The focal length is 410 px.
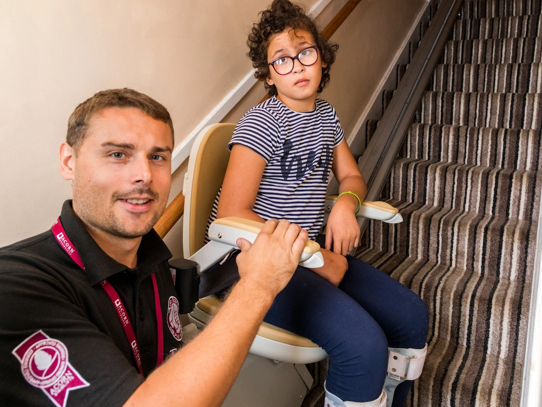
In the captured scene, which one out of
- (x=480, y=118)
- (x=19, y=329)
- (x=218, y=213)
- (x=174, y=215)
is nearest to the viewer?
(x=19, y=329)

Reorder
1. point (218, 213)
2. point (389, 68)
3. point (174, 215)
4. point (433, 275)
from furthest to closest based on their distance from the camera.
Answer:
point (389, 68)
point (433, 275)
point (174, 215)
point (218, 213)

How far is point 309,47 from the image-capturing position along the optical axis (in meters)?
1.32

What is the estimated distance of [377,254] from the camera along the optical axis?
2.02m

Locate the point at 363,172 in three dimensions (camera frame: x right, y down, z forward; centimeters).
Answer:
(45, -15, 200)

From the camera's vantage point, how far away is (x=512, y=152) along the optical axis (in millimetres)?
2053

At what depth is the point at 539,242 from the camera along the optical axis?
1231mm

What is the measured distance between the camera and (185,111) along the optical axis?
1.50 m

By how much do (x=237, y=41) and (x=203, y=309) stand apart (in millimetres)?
1096

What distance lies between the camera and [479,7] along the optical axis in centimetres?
311

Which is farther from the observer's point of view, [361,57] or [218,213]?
[361,57]

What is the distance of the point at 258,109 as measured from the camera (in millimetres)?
1283

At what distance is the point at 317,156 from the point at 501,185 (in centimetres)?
109

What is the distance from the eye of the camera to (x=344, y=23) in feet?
7.57

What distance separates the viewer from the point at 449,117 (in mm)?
2433

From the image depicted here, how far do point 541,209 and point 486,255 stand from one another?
0.54 meters

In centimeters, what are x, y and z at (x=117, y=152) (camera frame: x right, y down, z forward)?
(-30, -10, 81)

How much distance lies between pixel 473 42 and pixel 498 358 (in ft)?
7.15

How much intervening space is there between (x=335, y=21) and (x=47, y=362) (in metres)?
1.94

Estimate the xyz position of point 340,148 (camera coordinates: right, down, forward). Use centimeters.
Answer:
(26, -21, 152)

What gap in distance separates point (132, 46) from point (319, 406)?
57.2 inches

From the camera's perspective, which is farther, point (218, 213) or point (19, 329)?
point (218, 213)

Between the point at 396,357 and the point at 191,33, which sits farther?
the point at 191,33
